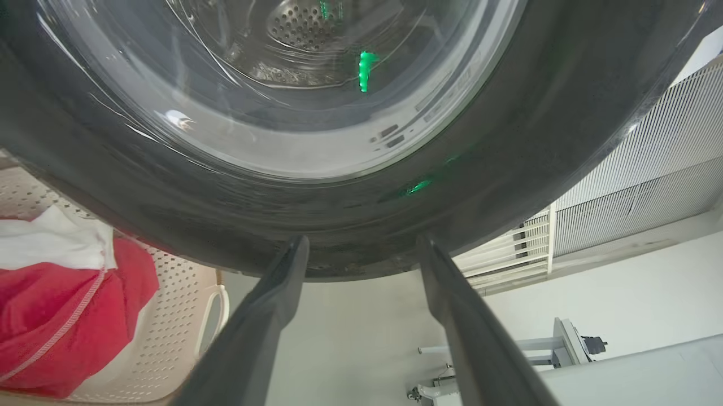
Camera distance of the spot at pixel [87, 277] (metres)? around 0.29m
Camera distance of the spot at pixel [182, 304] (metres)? around 0.39m
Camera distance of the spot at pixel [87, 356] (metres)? around 0.26m
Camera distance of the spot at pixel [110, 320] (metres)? around 0.29m
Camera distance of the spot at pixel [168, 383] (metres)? around 0.33m
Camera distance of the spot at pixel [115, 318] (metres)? around 0.30m
